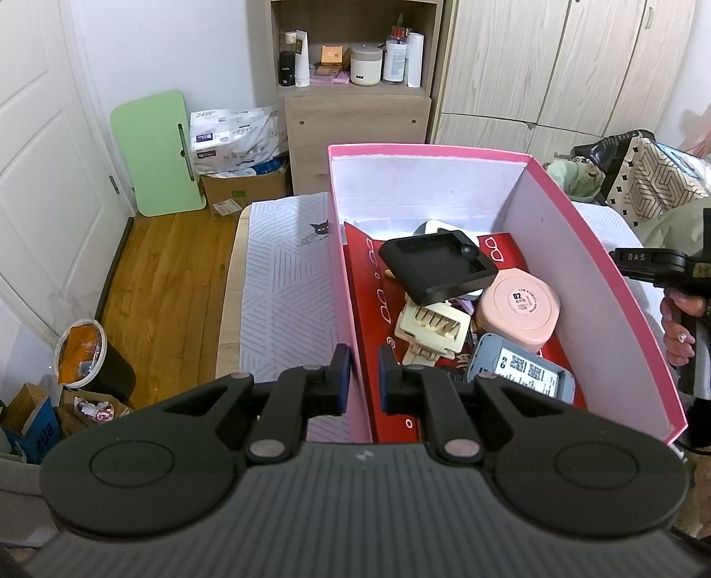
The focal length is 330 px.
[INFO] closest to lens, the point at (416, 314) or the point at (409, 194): the point at (416, 314)
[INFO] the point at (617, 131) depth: 97.7 centimeters
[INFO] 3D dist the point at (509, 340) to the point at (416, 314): 8.4 centimeters
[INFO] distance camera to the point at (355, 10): 87.0 centimeters
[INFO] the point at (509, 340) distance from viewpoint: 25.0 centimeters
